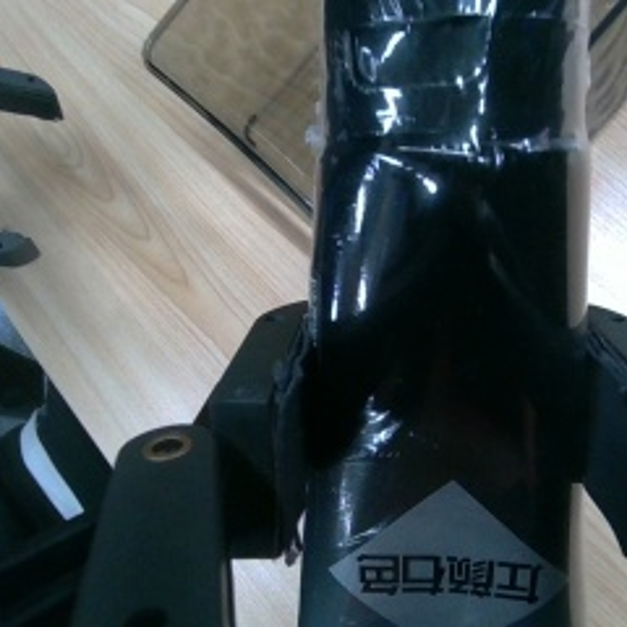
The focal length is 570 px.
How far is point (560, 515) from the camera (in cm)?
8.0
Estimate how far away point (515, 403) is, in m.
0.077
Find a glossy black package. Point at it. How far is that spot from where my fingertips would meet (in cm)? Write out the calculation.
Where the fingertips would meet: at (435, 346), depth ≈ 11.2 cm
Glossy black package: at (448, 424), depth ≈ 7.7 cm
Ahead = object depth - fingertip depth = 7.7 - 11.2 = -3.5 cm
Right of the fingertips ≈ -0.1 cm
Down from the fingertips ≈ 0.9 cm
Distance = √(ahead² + right² + down²) = √((-3.5)² + (-0.1)² + 0.9²) = 3.6 cm
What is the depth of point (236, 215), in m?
0.303
